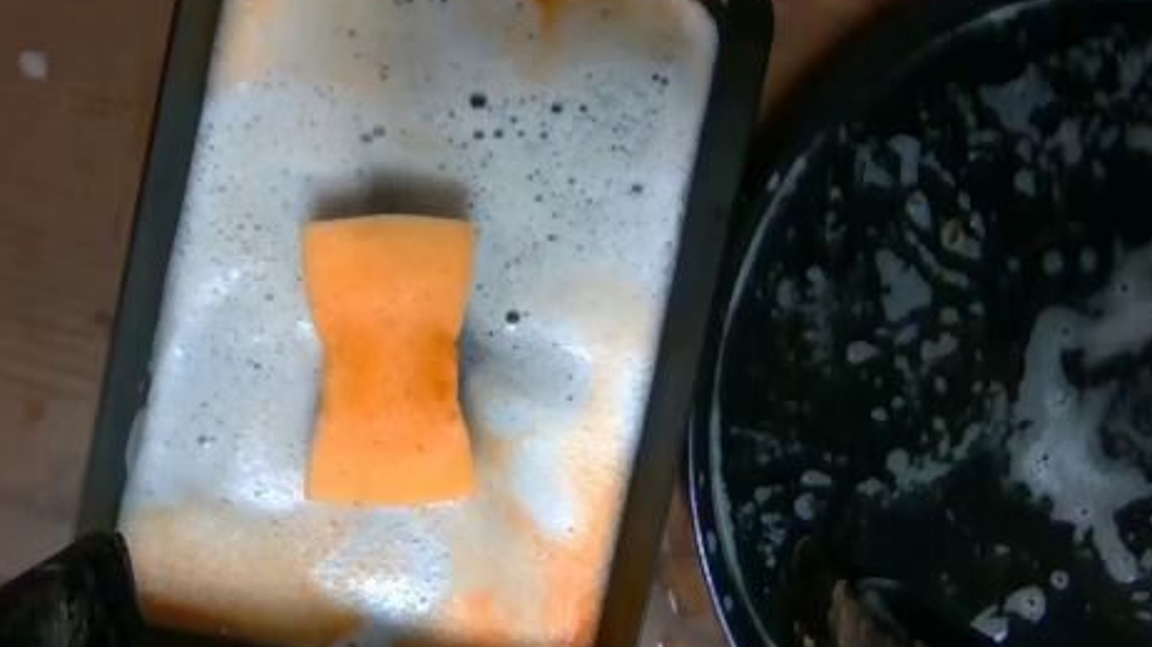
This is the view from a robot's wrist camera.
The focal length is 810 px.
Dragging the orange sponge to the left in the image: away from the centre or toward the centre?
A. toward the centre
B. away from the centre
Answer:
B.
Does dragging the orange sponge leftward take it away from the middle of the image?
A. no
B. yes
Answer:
B.
